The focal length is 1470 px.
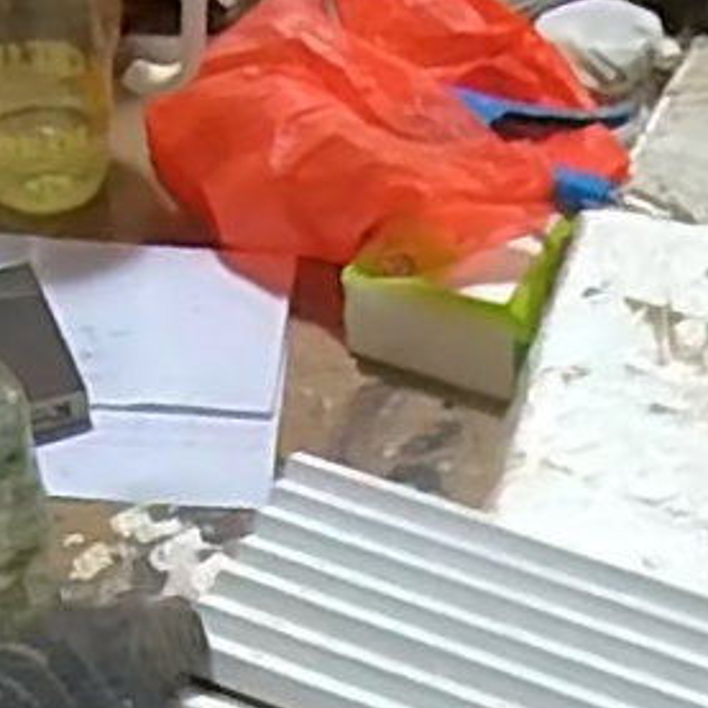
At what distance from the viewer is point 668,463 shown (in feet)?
1.972

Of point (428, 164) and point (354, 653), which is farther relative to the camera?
point (428, 164)

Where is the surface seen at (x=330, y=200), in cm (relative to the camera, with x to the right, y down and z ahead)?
(-1.2, -7.7, 75.9)

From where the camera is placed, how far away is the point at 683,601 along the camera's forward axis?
0.548 m

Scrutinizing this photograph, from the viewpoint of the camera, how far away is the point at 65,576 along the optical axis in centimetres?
67.4

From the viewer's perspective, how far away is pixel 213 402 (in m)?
0.751

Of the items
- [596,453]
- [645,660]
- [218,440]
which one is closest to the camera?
[645,660]

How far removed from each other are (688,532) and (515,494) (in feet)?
0.227

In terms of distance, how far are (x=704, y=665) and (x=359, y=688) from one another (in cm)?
12.5

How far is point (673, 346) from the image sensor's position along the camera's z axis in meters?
0.653

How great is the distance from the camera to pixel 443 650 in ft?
1.755

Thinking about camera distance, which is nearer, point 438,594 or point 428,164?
point 438,594

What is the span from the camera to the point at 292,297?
2.641 feet

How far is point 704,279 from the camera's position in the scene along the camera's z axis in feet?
2.250

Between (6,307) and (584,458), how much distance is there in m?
0.319

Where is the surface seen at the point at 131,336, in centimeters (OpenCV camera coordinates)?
(-11.9, -0.9, 78.5)

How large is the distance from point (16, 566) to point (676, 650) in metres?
0.265

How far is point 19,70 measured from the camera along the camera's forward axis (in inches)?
33.33

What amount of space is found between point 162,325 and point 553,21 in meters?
0.311

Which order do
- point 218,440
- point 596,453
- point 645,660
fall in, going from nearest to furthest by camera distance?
point 645,660 → point 596,453 → point 218,440

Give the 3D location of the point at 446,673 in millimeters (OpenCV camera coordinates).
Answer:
(34, 116, 529)

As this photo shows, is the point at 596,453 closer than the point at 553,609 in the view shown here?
No

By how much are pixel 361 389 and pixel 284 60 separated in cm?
19.0
